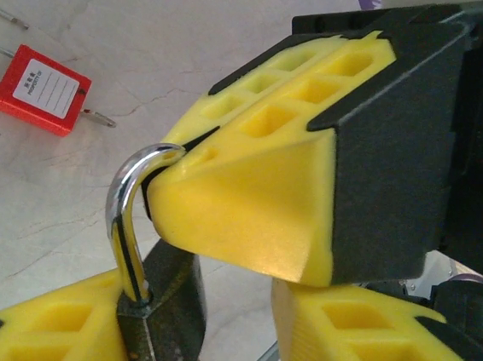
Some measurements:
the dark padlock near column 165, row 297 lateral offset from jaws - 0.9 cm left
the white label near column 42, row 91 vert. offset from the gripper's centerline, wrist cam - 2.1 cm up
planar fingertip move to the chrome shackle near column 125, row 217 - 1.6 cm left / 3.5 cm up
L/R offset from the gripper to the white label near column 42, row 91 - 9.7 cm left
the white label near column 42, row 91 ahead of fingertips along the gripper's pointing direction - 12.6 cm
